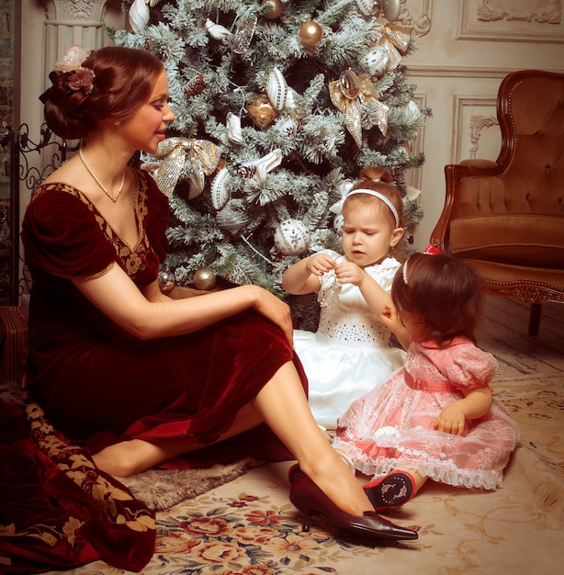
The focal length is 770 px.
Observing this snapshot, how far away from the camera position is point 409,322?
2.10 meters

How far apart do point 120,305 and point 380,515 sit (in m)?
0.75

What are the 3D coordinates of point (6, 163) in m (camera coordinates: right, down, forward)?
(-1.16, -0.52, 3.25)

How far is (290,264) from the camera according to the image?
2.95m

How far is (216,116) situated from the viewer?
3.16m

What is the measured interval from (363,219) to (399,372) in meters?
0.47

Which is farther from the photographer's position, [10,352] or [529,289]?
[529,289]

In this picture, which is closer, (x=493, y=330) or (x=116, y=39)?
(x=116, y=39)

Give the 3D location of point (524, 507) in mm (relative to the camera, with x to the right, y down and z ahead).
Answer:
(581, 528, 1852)

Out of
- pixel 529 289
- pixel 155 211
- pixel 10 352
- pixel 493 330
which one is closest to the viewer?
pixel 155 211

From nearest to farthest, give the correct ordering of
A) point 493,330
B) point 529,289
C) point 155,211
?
point 155,211 → point 529,289 → point 493,330

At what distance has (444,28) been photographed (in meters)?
4.64

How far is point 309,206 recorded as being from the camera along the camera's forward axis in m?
3.01

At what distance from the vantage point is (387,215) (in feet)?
7.68

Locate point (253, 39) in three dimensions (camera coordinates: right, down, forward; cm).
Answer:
(-11, -95, 294)

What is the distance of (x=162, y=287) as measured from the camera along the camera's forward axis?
2953 mm

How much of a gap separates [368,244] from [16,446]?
116 cm

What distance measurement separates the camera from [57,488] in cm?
165

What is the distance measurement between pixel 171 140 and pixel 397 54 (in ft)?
3.24

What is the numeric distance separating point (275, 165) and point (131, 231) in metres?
1.00

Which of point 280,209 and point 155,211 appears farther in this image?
point 280,209

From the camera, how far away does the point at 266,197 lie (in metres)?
2.84

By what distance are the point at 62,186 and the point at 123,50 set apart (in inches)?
13.8
